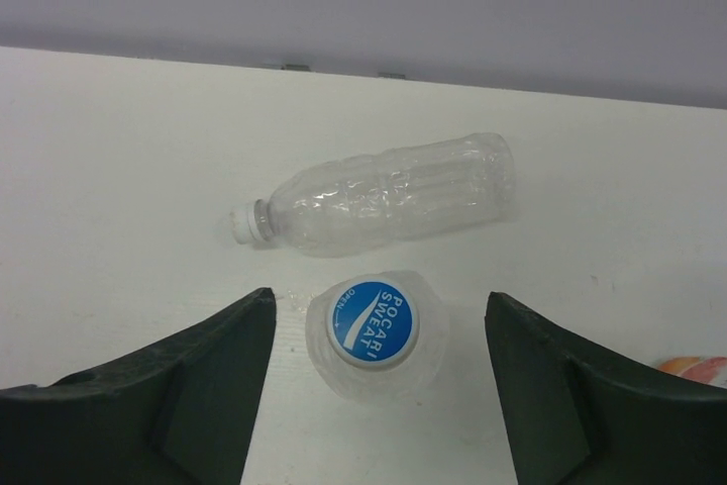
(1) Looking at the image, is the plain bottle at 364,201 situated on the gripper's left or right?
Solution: left
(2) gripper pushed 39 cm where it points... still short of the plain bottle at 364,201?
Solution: no
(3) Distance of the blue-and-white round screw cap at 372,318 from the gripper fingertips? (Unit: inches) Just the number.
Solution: 0.6
